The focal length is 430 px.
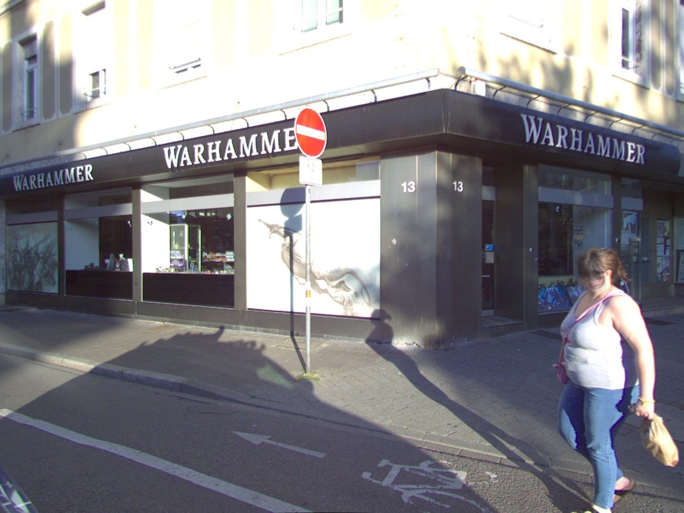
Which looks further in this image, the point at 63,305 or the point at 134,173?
the point at 63,305

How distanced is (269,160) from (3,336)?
6398 millimetres

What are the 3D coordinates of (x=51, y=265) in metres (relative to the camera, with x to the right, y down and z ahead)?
(-7.88, 0.23, 11.29)

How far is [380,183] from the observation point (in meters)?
6.78

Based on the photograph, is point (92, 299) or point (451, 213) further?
point (92, 299)

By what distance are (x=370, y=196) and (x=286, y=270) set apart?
6.72 ft

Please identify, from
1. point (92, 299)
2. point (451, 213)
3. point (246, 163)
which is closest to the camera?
point (451, 213)

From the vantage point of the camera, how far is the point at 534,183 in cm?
747

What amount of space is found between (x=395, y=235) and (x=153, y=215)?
616 centimetres

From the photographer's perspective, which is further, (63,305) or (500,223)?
(63,305)

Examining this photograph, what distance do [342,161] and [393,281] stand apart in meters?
2.18

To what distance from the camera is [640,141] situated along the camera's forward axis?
8247mm

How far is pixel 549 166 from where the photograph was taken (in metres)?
8.05

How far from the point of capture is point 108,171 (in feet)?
30.3

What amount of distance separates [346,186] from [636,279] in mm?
5055

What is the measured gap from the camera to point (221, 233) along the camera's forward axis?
16.0 metres

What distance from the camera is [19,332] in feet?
28.5

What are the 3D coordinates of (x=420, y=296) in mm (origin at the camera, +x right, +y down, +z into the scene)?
(1191, 584, 6495)

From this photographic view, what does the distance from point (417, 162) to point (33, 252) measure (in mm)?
11325

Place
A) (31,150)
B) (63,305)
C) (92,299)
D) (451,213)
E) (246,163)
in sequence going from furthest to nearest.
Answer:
(31,150)
(63,305)
(92,299)
(246,163)
(451,213)

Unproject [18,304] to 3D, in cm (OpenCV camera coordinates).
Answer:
(-940, 135, 1207)

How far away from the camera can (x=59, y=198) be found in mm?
11109

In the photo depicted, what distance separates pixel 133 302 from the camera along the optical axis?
31.5 feet
